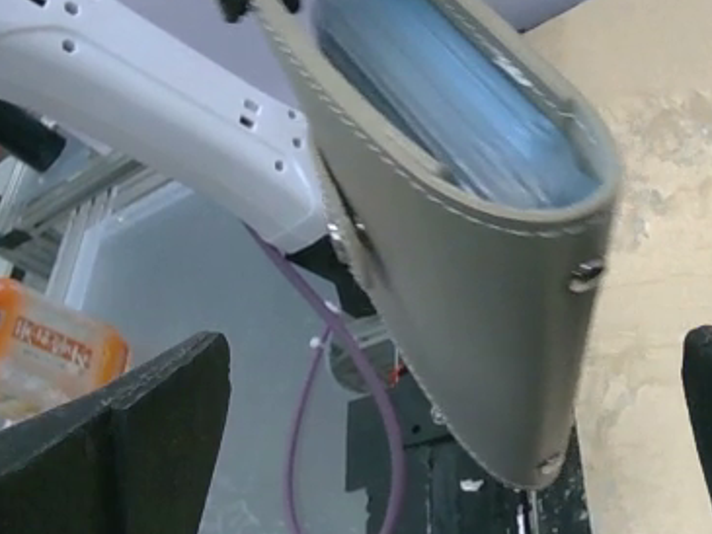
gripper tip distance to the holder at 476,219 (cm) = 5
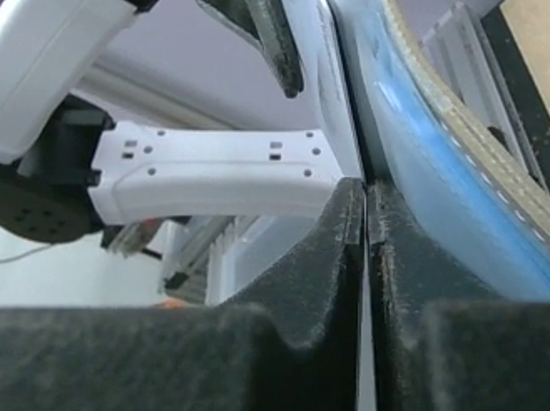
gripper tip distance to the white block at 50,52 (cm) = 27
